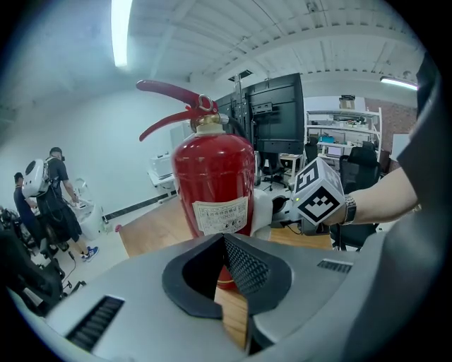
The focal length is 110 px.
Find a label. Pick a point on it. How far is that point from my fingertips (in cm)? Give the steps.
Where the fingertips would meet: at (229, 226), depth ≈ 11.0 cm
Label: at (222, 215), depth ≈ 13.1 cm
Ahead = object depth - fingertip depth = 13.1 - 11.0 = 2.1 cm
Right of the fingertips ≈ -0.8 cm
Down from the fingertips ≈ -0.6 cm
Distance = √(ahead² + right² + down²) = √(2.1² + (-0.8)² + (-0.6)²) = 2.3 cm
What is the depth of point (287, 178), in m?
2.352
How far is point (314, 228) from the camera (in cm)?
14.9
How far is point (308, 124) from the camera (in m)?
2.297
